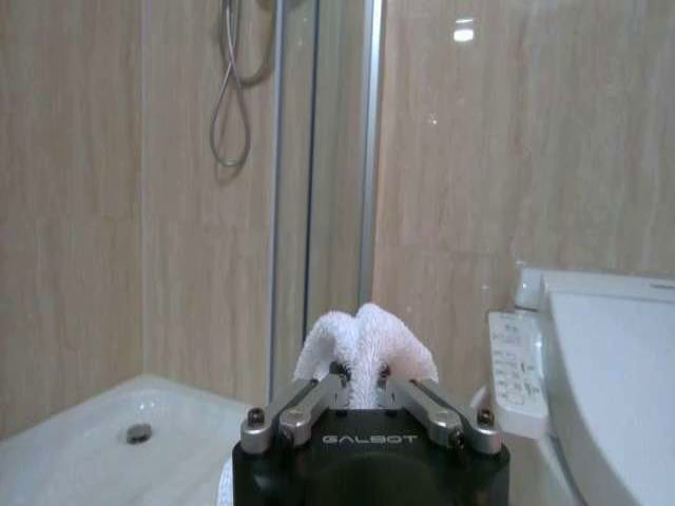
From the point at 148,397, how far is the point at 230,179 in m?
0.632

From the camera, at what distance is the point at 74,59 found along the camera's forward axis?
100.4 cm

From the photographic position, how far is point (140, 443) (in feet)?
3.288

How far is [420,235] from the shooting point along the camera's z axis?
927 millimetres

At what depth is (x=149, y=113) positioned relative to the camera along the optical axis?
1.163m

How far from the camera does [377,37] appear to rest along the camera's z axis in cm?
90.4

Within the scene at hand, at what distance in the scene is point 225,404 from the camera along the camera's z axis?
44.12 inches

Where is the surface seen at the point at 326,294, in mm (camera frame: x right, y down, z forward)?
(-50, 76, 1007)

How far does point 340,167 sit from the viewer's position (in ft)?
3.211

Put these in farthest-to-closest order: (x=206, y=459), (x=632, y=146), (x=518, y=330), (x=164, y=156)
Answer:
(x=164, y=156) > (x=206, y=459) > (x=632, y=146) > (x=518, y=330)

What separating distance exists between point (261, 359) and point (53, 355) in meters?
0.594

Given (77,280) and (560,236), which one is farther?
(77,280)

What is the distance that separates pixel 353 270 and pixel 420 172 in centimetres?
27.1

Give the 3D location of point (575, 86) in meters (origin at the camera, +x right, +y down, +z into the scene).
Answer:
(0.532, -0.299, 0.791)

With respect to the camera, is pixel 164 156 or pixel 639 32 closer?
pixel 639 32

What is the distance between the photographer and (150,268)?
118.3 centimetres

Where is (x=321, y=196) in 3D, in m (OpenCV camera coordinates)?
(-0.065, -0.139, 1.006)

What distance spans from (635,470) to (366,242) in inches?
27.22

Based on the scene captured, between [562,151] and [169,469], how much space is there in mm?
1167

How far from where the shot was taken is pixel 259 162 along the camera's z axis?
105.8cm

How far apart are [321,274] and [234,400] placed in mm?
435

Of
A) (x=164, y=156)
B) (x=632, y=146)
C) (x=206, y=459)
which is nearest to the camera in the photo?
(x=632, y=146)

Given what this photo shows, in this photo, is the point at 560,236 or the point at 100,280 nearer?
the point at 560,236
